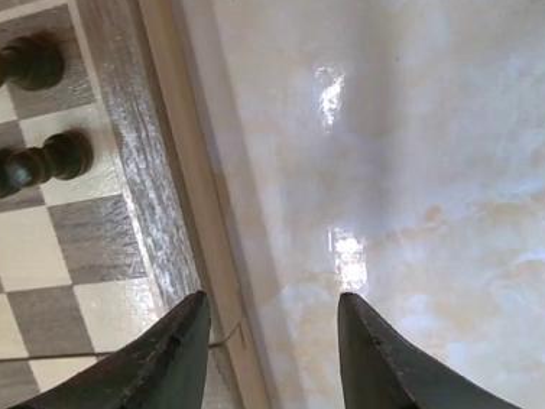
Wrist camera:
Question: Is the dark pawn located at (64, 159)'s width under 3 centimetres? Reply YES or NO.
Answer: YES

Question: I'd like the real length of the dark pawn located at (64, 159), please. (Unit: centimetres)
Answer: 2.5

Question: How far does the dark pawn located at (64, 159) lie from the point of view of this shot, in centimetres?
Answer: 16.9

